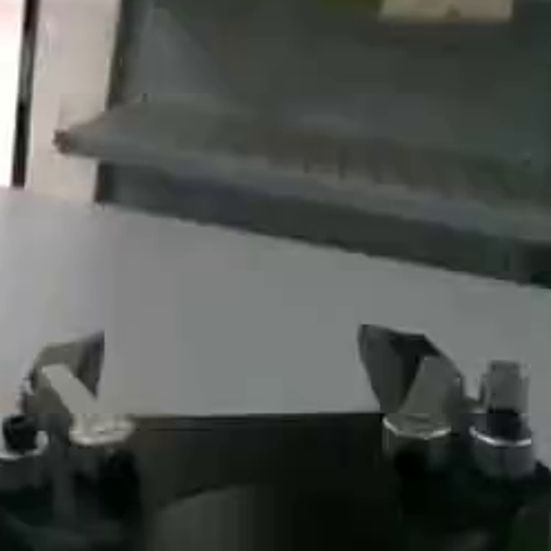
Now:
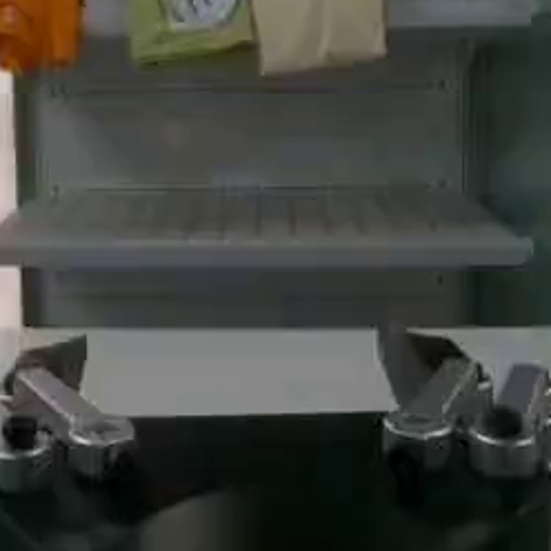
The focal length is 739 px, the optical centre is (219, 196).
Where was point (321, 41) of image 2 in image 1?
out of view
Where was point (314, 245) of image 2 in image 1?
[396, 196]
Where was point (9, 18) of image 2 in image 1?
out of view
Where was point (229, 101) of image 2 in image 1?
[333, 40]
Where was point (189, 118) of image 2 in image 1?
[289, 51]
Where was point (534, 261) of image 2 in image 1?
out of view
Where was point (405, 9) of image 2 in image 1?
out of view
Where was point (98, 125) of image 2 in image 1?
[199, 41]
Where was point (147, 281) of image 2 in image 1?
[217, 201]
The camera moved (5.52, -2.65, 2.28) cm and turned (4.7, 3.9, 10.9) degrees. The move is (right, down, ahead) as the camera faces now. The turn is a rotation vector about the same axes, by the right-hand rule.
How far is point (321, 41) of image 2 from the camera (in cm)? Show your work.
Match in image 1: out of view, so can't triangulate
Depth by eye ≈ 108.3 cm
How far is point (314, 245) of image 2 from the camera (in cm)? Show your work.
Match in image 1: (396, 196)
Lens distortion: small
Corrected for the turn = (396, 196) rotated by (-4.7, -3.9, -10.9) degrees = (347, 228)
Parallax in x = 347 - 314 = 33 px
Pixels from centre = 347 - 219 = 128 px
Depth = (focal length · move right - pixels from centre · move ahead) / parallax = (739 · 5.52 - 128 · 2.28) / 33 = (4079.28 - 291.84) / 33 = 3787.44 / 33 = 114.8 cm
